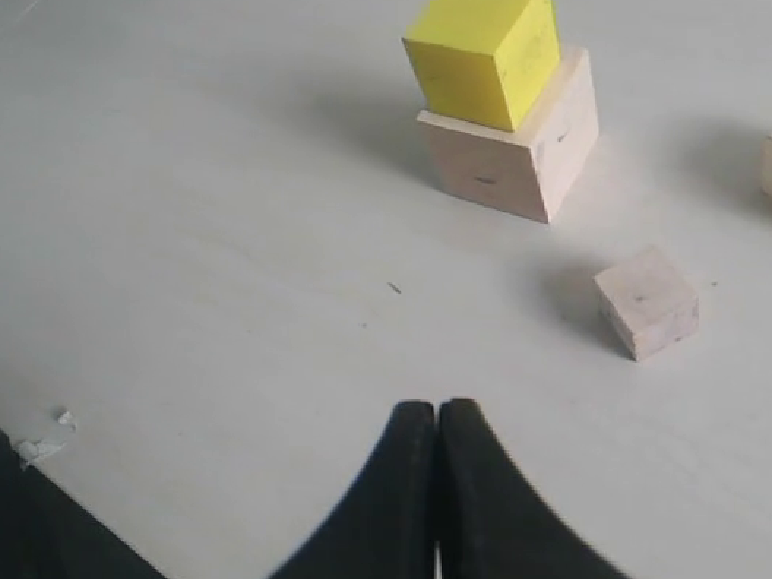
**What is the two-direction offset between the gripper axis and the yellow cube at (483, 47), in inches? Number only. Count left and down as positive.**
(-1.2, -1.7)

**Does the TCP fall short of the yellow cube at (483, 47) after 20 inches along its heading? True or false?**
false

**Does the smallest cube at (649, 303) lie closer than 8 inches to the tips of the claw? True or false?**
false

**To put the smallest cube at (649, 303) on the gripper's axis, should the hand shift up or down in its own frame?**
down

